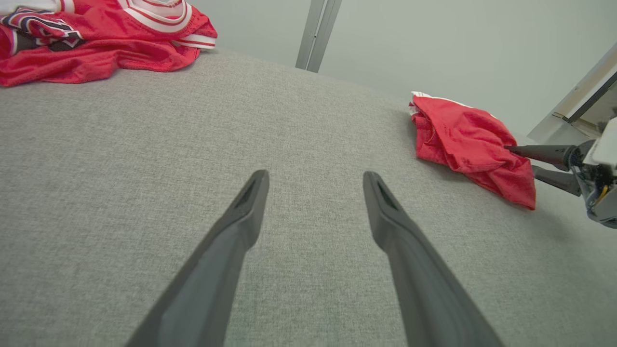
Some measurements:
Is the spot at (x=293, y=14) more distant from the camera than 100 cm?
No.
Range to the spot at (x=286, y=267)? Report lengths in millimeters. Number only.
155
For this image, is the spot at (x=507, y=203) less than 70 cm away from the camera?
Yes.
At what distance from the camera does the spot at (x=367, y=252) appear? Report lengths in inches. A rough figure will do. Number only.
7
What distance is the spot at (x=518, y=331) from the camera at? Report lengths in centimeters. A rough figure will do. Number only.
18
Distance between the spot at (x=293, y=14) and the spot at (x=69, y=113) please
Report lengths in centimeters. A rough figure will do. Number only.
60
